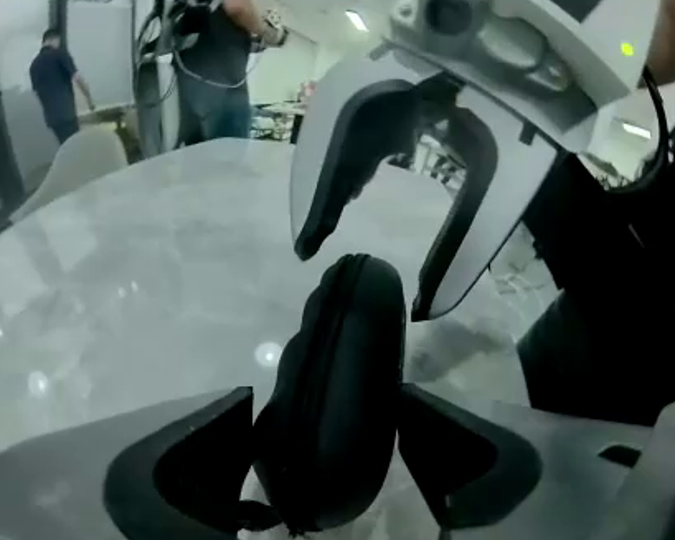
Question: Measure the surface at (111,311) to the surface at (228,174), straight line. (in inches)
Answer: 12.6 in

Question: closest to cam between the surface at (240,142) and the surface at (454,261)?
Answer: the surface at (454,261)

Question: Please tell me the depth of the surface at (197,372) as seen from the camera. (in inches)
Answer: 5.5 in

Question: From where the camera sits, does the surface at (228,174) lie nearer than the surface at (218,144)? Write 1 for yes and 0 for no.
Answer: 1

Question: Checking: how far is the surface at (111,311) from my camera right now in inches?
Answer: 6.1 in

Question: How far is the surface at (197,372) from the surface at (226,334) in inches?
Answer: 1.4 in

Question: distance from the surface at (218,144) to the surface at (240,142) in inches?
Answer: 2.3 in

